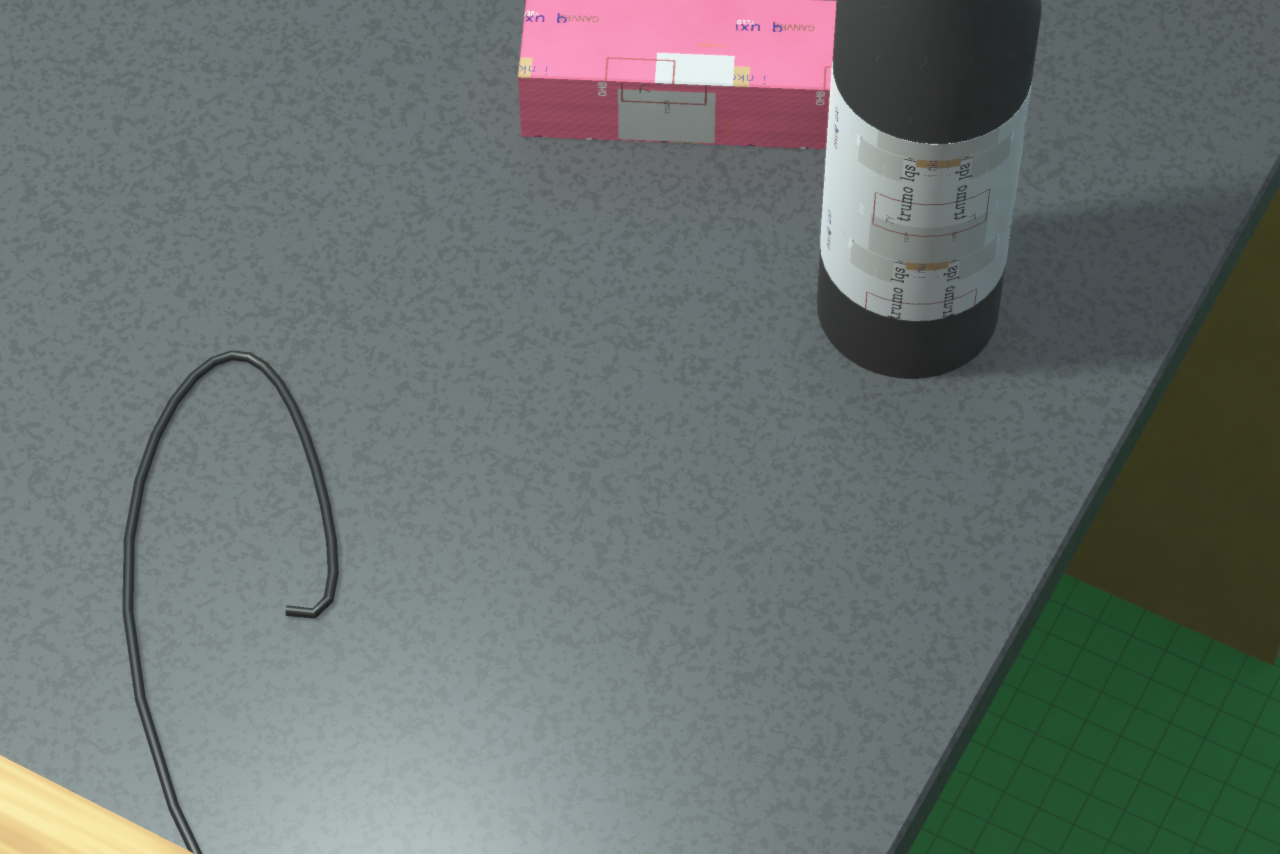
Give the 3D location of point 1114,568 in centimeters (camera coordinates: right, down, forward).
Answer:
(33.8, 10.1, 233.0)

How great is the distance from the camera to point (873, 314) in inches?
51.81

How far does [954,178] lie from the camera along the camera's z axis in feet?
4.067

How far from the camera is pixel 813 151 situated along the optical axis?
1.414 meters

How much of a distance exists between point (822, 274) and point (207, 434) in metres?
0.259

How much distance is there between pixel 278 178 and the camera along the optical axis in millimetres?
1407

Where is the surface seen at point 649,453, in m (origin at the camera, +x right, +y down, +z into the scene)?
(0.004, 0.011, 1.324)

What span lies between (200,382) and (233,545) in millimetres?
82

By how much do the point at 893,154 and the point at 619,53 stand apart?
20.0 cm

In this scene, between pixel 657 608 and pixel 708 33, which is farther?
pixel 708 33

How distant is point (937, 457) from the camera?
1323 mm

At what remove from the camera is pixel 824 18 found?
1.404 meters

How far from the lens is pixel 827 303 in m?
1.341

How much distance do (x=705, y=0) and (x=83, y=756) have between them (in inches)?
16.71

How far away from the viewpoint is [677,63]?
1390mm

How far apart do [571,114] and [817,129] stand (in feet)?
0.347

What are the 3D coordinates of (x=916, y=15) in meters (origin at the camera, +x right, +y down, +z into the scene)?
(0.100, -0.148, 1.181)

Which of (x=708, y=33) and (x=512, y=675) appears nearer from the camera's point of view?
(x=512, y=675)

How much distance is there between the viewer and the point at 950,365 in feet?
4.406

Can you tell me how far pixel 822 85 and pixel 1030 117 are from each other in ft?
0.336
